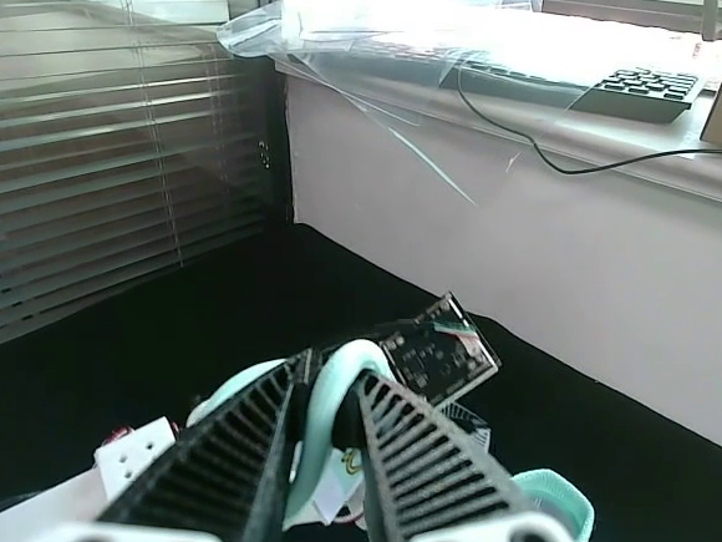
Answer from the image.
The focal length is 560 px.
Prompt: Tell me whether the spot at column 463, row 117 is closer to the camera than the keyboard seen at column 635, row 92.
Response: Nope.

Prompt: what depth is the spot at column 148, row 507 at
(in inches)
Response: 3.3 in.

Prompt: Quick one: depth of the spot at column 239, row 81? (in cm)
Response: 77.2 cm.

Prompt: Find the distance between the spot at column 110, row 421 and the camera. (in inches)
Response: 22.3 in.

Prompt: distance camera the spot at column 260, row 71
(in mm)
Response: 782 mm.

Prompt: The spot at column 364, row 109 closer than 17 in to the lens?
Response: Nope.

